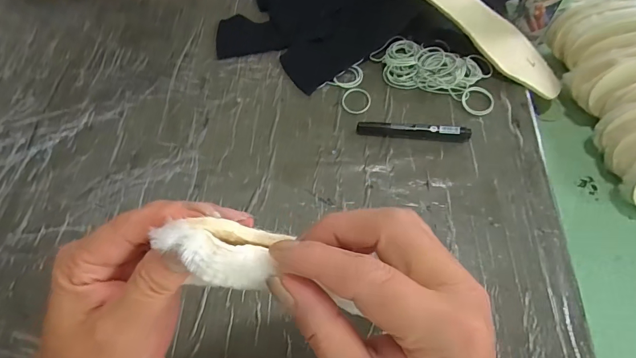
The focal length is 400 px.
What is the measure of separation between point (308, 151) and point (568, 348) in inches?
13.94

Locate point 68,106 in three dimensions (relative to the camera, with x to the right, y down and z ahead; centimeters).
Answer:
(-36.2, -10.5, 58.1)

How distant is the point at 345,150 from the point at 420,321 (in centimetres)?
39.0

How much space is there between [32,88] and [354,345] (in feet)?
2.151

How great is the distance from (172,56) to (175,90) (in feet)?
0.235

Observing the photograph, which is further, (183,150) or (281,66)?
(281,66)

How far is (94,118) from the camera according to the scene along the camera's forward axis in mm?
572

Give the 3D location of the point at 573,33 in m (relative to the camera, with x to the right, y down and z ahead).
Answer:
(0.359, -0.205, 0.564)

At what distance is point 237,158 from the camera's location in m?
0.530

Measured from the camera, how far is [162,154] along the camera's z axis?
53.7 cm

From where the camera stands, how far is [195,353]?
41.4cm

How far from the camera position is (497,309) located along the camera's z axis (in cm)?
41.5

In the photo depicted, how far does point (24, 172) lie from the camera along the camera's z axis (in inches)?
20.85

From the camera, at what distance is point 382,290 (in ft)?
0.497

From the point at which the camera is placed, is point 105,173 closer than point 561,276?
No

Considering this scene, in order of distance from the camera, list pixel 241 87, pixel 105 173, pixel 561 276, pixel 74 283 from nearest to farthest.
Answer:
pixel 74 283 → pixel 561 276 → pixel 105 173 → pixel 241 87

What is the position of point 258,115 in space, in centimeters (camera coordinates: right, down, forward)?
(-8.3, -8.9, 56.1)

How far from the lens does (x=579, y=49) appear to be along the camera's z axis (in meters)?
0.561

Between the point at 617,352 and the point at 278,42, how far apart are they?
22.90 inches

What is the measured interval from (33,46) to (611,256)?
0.884 metres

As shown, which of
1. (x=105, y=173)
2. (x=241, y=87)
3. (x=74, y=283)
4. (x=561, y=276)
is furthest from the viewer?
(x=241, y=87)

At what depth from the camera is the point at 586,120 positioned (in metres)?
0.564

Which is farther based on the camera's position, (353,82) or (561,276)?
(353,82)
